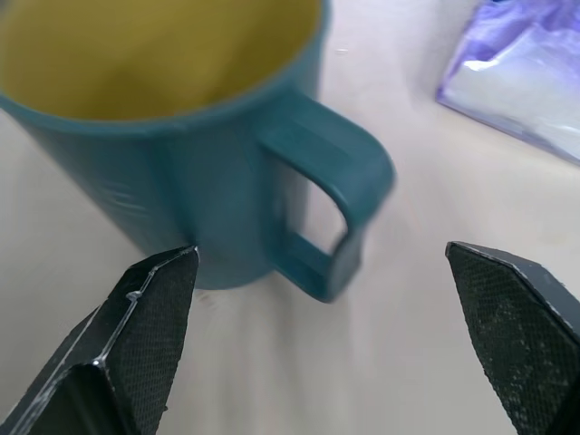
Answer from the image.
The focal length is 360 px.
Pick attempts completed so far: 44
Quick one: the surface at (348, 337) nearer the lens than the surface at (448, 156)? yes
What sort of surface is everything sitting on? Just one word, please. Table
Would you say the surface at (546, 92) lies more than 30 centimetres from where the camera is? no
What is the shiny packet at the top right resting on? It is resting on the pale tabletop.
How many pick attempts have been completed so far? 44 pick attempts
Of the two, the purple tissue pack at (526, 73) and the surface at (366, 298), which one is farther back? Tell me briefly. The purple tissue pack at (526, 73) is more distant.
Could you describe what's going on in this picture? A teal mug with a yellow inside stands on a pale surface, its handle facing the camera. A shiny purple and silvery-white packet lies off to the right, partly out of view. Two dark gripper fingers reach in from the bottom corners.
What's the distance from my viewpoint to the surface at (124, 323) in cm? Tell me briefly. Its depth is about 6 centimetres.
